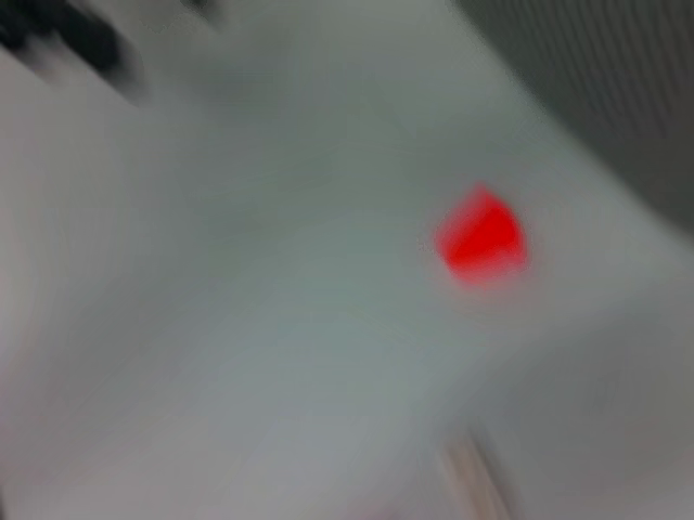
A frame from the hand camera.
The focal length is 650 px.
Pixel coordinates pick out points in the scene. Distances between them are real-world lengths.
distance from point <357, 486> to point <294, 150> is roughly 16.0 cm
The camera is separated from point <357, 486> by 26.0 cm.
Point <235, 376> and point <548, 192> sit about 16.0 cm from each other.
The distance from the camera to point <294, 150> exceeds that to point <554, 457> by 7.0 cm.
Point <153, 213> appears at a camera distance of 32.2 cm.
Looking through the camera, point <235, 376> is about 28.5 cm away.
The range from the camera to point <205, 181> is 32.4 cm.
